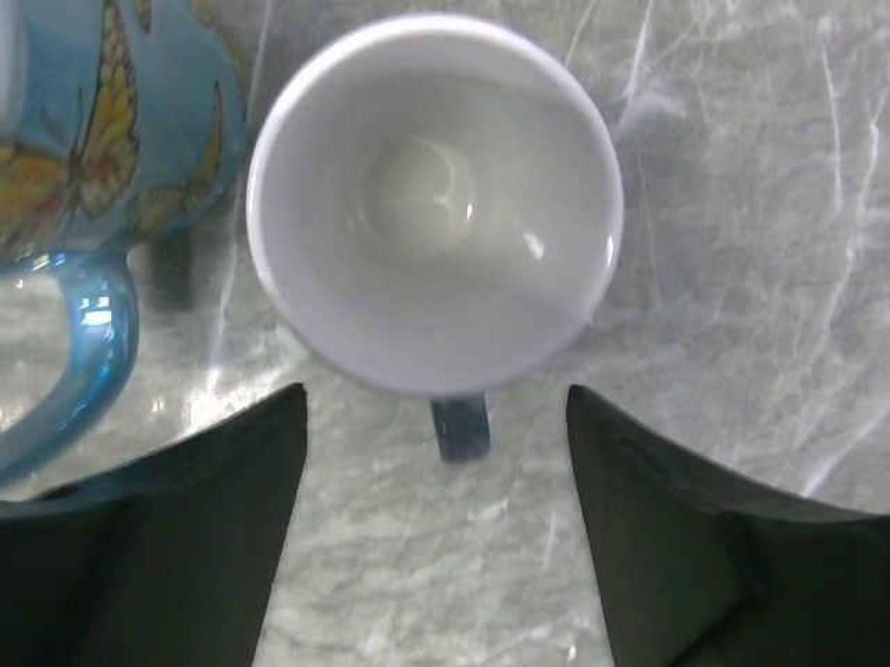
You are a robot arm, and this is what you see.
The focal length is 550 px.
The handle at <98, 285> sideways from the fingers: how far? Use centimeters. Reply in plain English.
Measured left/right from the fingertips, the handle at <98, 285> sits 9.3 centimetres left.
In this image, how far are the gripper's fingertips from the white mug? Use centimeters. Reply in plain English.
The gap between the jaw tips and the white mug is about 7.0 centimetres.
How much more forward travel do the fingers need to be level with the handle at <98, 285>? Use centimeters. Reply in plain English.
The approach depth from the fingertips to the handle at <98, 285> is about 2.3 centimetres.
